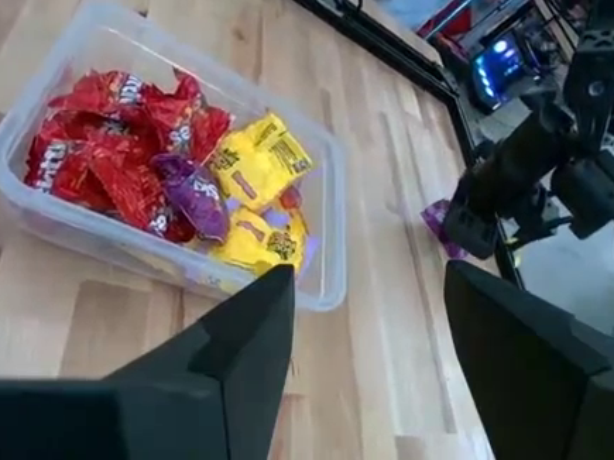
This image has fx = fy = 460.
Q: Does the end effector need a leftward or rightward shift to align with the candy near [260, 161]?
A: Left for the candy near [260, 161].
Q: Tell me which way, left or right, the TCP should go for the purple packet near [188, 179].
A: I'd say left.
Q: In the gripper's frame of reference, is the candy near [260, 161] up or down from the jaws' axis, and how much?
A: The gripper should go 3.7 centimeters down.
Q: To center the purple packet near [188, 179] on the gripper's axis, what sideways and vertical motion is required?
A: It's 10.0 centimeters left and 3.0 centimeters down.
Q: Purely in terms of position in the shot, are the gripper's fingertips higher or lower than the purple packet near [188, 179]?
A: The gripper's fingertips are lower in the shot.
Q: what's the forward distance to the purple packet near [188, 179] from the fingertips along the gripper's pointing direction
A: 17.7 centimeters.
